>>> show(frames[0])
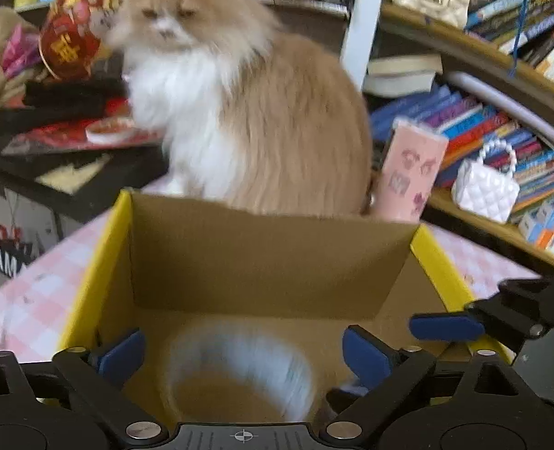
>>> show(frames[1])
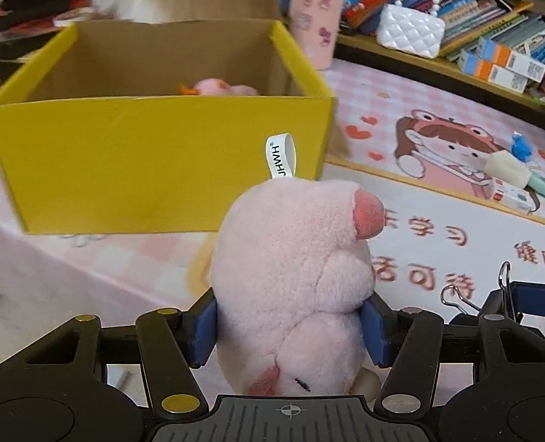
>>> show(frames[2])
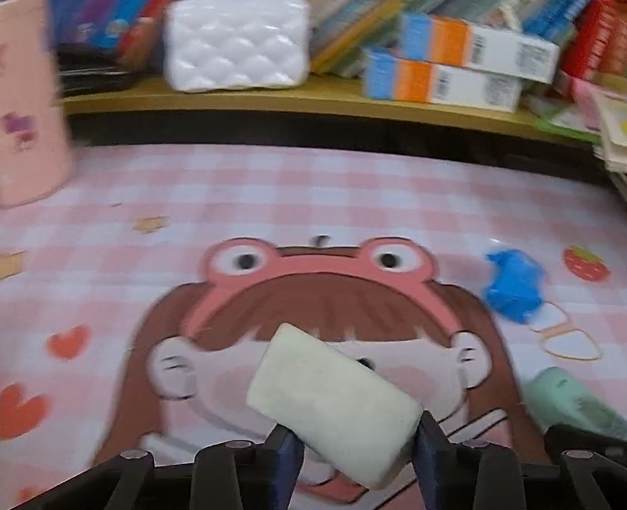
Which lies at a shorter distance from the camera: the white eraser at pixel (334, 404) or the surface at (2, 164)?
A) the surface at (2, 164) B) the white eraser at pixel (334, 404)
B
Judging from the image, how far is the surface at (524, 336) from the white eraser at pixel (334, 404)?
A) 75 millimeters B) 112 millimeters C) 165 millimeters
C
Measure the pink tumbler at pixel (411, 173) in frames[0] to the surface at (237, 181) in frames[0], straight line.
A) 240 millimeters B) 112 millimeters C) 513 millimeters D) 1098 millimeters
A
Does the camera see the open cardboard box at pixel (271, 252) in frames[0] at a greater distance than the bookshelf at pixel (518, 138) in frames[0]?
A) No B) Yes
A
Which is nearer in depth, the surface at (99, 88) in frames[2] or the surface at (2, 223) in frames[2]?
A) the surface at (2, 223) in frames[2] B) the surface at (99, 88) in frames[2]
A
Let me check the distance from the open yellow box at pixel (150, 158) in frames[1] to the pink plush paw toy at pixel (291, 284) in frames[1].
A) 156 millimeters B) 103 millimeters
A
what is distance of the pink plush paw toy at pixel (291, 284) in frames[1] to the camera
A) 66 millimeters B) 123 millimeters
B
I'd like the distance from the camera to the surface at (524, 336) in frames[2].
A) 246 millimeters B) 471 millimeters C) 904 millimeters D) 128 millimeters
A
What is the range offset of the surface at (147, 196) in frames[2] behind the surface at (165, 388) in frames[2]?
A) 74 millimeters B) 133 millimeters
B
